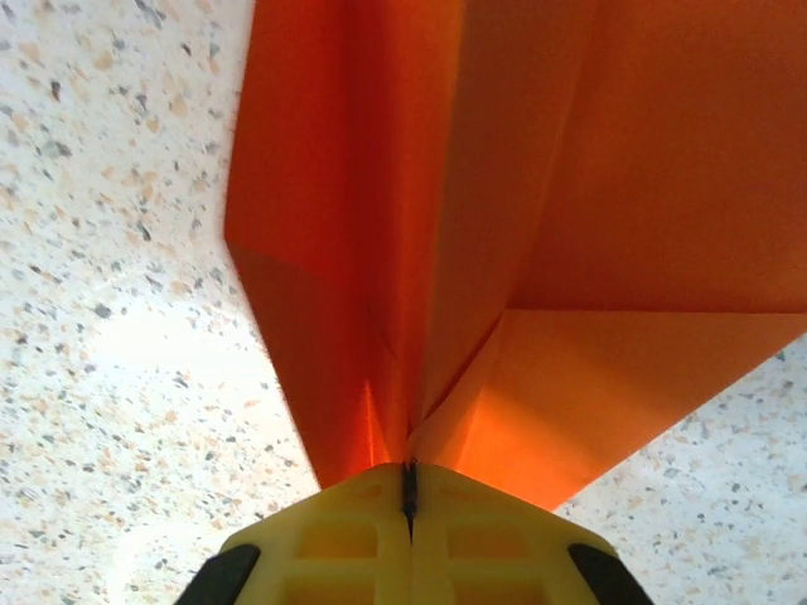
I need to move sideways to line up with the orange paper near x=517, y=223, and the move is 2.3 cm right.
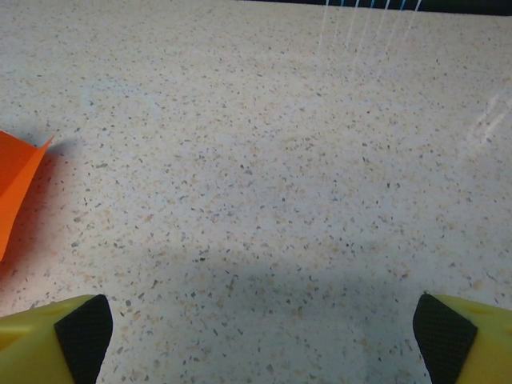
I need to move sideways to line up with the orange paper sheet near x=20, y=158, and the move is 15.9 cm left.
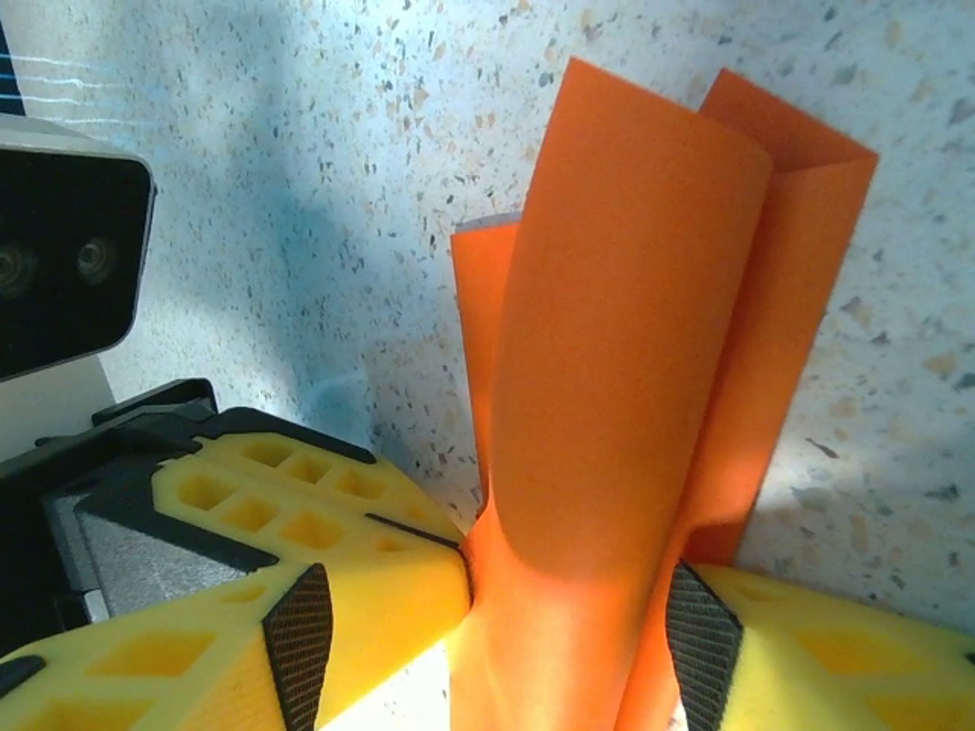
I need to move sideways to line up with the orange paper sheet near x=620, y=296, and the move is 1.4 cm right.
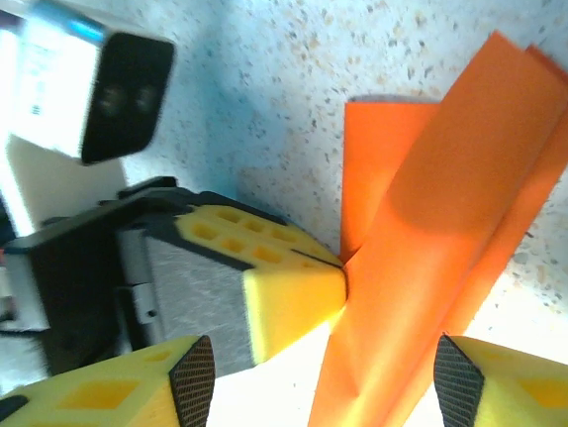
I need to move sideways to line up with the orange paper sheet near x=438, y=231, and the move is 3.1 cm right.
